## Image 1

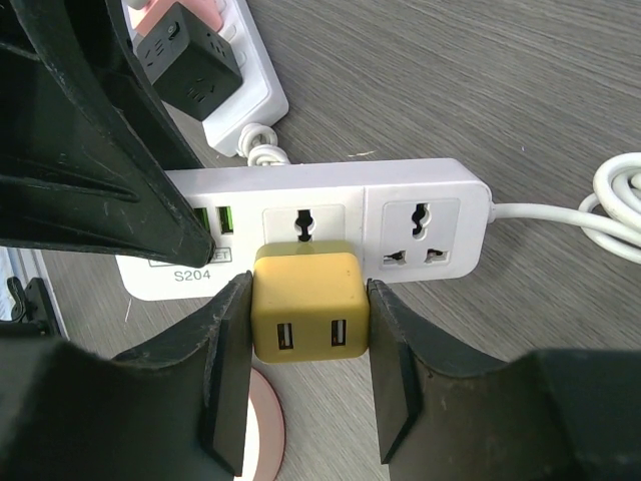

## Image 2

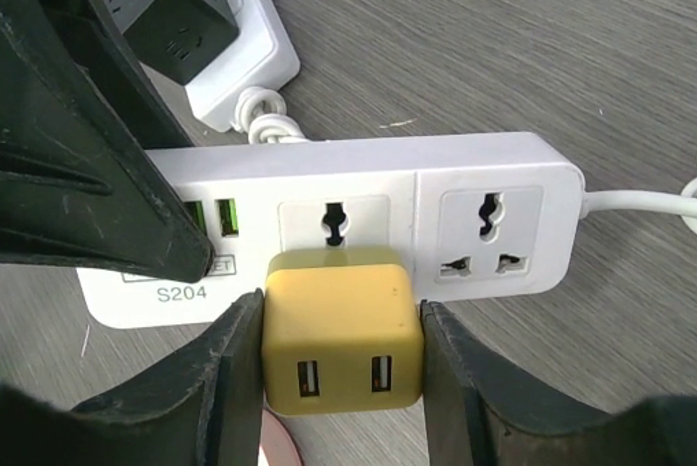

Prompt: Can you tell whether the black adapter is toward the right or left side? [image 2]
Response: left

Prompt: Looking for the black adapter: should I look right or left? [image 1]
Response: left

